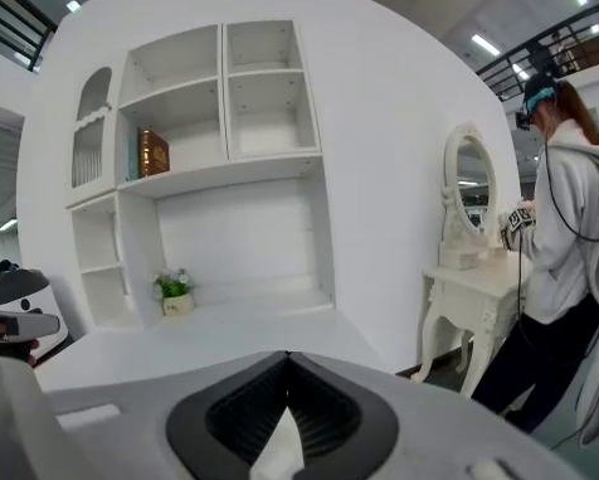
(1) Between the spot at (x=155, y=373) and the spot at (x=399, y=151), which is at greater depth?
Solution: The spot at (x=399, y=151).
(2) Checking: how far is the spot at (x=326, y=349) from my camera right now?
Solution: 40.9cm.
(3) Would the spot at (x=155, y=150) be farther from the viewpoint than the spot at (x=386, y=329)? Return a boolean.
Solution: False
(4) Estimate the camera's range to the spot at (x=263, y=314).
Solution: 61.4cm.
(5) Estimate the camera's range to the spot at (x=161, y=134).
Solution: 70.0cm.
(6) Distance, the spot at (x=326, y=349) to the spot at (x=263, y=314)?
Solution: 28.0cm.
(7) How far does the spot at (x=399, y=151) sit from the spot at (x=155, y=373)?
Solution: 126.3cm.
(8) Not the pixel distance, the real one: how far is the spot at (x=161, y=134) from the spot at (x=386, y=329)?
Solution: 148.5cm.
